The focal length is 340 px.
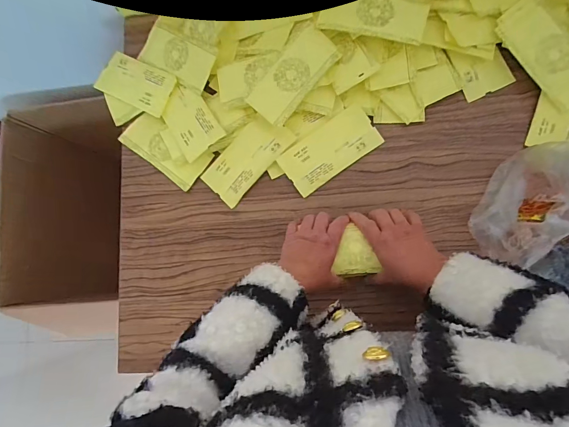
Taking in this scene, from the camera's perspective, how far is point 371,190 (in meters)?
0.584

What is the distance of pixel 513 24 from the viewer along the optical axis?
52.8 cm

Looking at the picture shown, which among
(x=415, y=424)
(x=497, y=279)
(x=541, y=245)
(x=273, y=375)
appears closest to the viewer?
(x=415, y=424)

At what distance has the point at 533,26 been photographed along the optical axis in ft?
1.698

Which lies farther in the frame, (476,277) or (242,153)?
(242,153)

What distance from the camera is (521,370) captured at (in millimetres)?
211

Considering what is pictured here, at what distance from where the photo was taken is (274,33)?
0.606 m

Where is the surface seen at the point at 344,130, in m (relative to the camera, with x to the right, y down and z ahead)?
(0.107, -0.148, 0.595)

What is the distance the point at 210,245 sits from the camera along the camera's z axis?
0.630 m

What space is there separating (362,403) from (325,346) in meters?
0.106

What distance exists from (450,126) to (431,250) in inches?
9.73

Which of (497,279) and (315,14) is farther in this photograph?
(315,14)

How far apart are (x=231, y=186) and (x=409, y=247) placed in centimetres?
32.8

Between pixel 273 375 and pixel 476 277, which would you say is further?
pixel 476 277

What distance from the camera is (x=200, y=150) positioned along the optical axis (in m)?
0.624

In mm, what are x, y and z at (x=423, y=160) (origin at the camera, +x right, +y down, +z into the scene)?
(243, -94, 581)

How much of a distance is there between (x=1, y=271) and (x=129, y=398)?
0.911 metres

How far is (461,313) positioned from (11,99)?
1.310 meters

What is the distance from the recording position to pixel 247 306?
0.408 metres

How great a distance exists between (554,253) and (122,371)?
0.760 meters

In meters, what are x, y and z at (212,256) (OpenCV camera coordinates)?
(-0.131, 0.079, 0.626)

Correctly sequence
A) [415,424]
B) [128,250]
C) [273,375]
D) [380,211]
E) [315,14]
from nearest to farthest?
[415,424] < [273,375] < [380,211] < [315,14] < [128,250]

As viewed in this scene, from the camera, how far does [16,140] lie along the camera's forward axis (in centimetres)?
108.5
